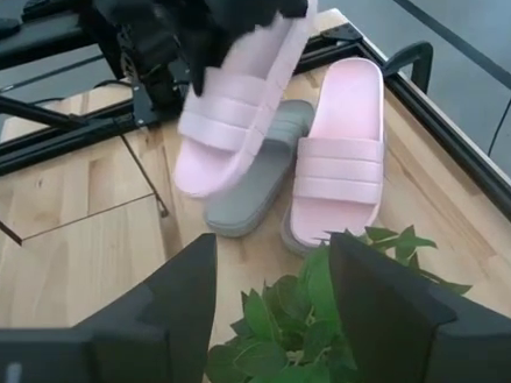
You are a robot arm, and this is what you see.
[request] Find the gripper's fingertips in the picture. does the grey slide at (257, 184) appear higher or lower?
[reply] higher
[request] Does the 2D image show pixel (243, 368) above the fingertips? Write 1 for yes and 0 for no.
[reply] 0
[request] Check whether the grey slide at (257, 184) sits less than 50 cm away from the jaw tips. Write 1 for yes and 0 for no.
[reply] 1
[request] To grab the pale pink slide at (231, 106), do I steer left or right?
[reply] left
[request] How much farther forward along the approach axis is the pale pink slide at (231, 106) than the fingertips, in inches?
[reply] 10.1
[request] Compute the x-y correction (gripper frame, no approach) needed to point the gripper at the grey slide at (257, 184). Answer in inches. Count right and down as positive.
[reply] (0.4, 5.1)
